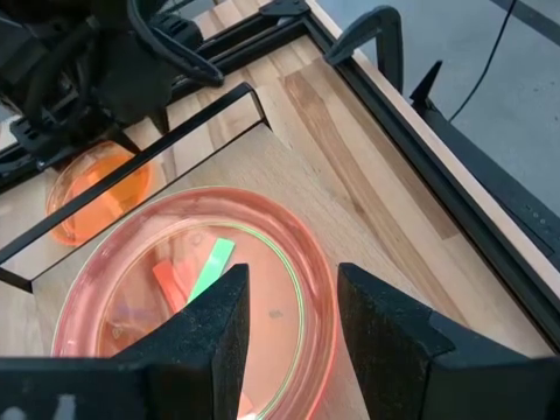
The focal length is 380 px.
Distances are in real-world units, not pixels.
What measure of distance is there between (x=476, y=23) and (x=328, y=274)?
178.8 cm

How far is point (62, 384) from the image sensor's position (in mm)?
34

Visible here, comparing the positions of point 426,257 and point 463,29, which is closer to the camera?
point 426,257

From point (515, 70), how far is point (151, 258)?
1.625 meters

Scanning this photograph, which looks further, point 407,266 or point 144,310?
point 407,266

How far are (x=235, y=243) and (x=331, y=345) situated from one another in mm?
81

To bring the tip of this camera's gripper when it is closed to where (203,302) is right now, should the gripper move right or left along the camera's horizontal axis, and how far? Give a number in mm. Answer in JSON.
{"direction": "left", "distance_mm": 21}

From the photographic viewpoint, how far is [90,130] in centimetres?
31.3

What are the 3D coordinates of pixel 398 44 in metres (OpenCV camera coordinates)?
(0.146, -0.204, 0.475)

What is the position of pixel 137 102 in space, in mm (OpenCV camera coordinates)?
(-109, -82, 283)

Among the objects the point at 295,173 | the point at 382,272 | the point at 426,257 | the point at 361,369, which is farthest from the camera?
the point at 426,257

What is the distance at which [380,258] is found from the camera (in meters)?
0.198

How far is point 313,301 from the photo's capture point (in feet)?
0.596

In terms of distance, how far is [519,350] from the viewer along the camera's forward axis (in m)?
0.287

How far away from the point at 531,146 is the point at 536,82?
288 millimetres

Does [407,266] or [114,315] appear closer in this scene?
[114,315]

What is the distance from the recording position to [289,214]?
20.3 cm

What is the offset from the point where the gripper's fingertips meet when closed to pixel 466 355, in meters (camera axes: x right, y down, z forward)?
(0.023, 0.003, -0.050)

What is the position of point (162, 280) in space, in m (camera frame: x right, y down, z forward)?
(-0.069, 0.041, 0.218)

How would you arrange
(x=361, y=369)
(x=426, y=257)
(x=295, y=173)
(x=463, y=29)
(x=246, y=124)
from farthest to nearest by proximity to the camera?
(x=463, y=29) → (x=246, y=124) → (x=426, y=257) → (x=295, y=173) → (x=361, y=369)

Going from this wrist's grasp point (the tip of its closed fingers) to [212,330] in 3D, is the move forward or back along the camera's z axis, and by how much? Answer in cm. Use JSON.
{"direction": "back", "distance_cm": 4.4}

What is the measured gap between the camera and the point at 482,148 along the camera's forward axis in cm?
130.7

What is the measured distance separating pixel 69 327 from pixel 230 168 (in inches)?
5.30

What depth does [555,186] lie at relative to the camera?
1184 millimetres

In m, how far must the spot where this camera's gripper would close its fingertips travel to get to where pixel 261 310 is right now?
0.094

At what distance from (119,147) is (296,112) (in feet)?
0.829

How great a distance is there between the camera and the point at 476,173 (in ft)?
2.452
